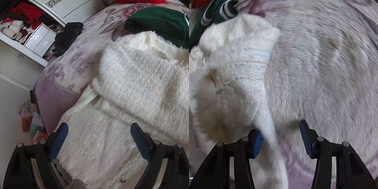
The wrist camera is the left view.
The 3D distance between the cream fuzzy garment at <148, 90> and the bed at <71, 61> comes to 0.412 m.
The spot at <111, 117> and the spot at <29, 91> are 2.849 m apart.
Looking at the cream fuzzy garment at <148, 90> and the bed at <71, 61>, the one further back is the bed.
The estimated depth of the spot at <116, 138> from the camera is 0.191 m.
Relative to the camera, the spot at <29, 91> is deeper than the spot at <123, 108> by 2.014 m.
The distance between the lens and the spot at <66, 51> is 0.569 m.
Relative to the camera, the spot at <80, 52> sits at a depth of 0.442 m.
